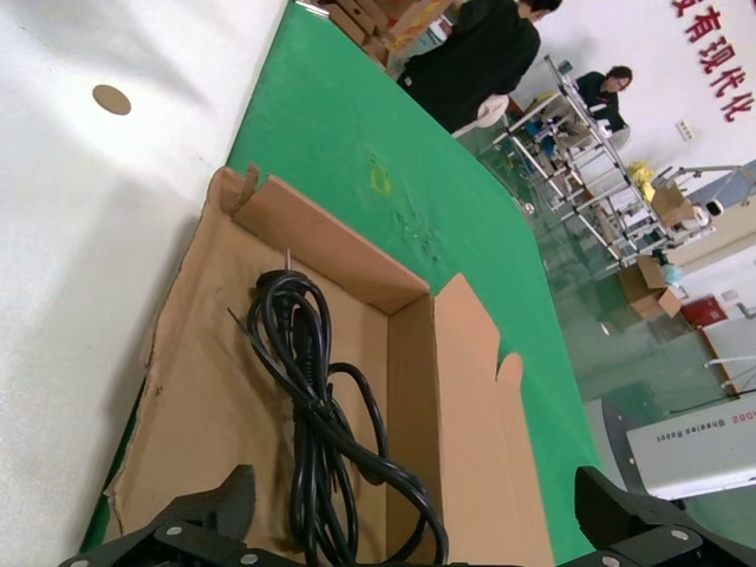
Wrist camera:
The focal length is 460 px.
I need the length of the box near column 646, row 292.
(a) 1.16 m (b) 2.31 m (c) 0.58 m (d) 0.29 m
(c) 0.58 m
